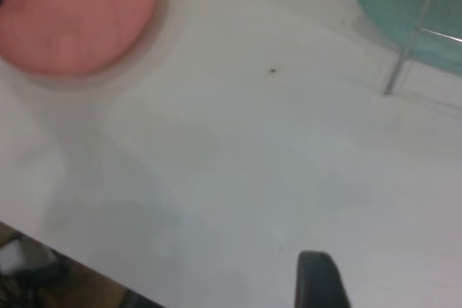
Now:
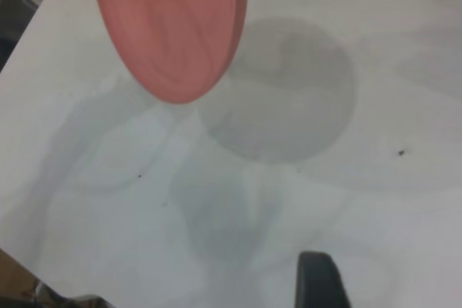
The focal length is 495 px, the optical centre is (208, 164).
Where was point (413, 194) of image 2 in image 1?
[280, 104]
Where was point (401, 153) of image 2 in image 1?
[272, 70]
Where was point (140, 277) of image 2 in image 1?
[16, 185]
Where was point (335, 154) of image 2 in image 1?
[216, 69]
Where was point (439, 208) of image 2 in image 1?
[300, 116]
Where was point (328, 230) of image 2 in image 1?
[207, 136]
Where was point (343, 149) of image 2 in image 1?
[222, 66]
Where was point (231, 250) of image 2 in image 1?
[114, 156]
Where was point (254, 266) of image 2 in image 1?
[137, 170]
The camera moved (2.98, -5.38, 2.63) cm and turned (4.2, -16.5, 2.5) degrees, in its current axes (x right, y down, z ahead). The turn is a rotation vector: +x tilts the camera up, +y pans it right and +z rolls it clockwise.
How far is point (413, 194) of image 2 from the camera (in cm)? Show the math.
In image 1: (280, 104)
Lens distortion: small
With the camera's turn undone = (280, 104) rotated by (-4.2, 16.5, -2.5) degrees = (433, 130)
Disparity in y = 130 - 194 = -64 px
Pixels from centre = 130 - 164 = -34 px
Depth = (focal length · move down - pixels from centre · move ahead) / disparity = (495 · (-5.38) - (-34) · 2.63) / (-64) = (-2663.1 - (-89.42)) / (-64) = -2573.68 / (-64) = 40.2 cm
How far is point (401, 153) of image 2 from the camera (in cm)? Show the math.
In image 1: (272, 70)
Lens distortion: small
With the camera's turn undone = (272, 70) rotated by (-4.2, 16.5, -2.5) degrees = (421, 95)
Disparity in y = 95 - 153 = -58 px
Pixels from centre = 95 - 164 = -69 px
Depth = (focal length · move down - pixels from centre · move ahead) / disparity = (495 · (-5.38) - (-69) · 2.63) / (-58) = (-2663.1 - (-181.47)) / (-58) = -2481.63 / (-58) = 42.8 cm
